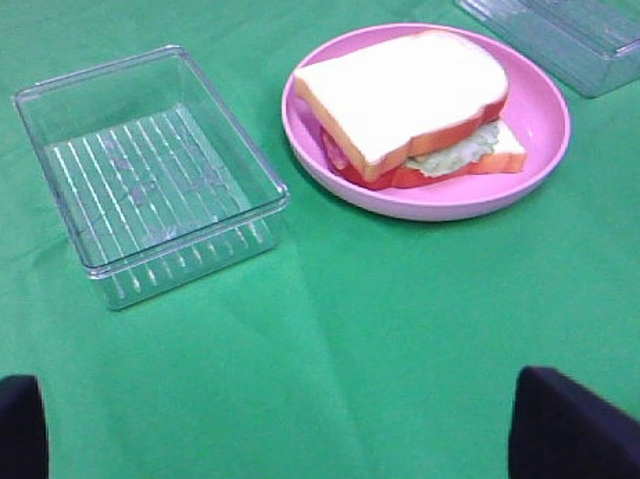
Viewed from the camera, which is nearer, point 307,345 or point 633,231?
point 307,345

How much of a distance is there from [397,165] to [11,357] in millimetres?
277

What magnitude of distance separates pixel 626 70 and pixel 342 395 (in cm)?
37.1

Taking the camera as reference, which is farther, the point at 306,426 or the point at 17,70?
the point at 17,70

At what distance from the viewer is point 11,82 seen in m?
0.571

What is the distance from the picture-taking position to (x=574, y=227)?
0.484 meters

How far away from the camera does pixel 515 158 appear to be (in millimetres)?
502

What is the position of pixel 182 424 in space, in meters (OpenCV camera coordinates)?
(-0.076, 0.102, 0.377)

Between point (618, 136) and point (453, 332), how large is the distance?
236mm

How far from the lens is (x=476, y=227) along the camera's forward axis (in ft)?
1.577

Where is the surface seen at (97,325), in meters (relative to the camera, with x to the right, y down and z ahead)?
(-0.137, 0.053, 0.417)

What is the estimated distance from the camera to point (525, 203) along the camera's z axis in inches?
19.57

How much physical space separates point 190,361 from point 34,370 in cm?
9.2

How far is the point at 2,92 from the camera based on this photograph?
1.844 feet

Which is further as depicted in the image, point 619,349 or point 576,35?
point 576,35

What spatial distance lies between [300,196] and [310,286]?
0.082 m

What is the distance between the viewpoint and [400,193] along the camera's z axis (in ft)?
1.610

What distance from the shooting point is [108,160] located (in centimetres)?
51.2

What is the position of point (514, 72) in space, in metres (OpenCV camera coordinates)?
(0.154, -0.133, 0.560)

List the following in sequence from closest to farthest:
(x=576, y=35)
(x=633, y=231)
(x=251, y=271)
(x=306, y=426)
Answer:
(x=306, y=426), (x=251, y=271), (x=633, y=231), (x=576, y=35)

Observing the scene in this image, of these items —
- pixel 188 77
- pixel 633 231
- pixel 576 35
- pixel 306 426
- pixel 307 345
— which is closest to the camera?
pixel 306 426

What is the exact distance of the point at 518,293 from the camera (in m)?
0.445

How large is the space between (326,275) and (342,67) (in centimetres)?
16.5
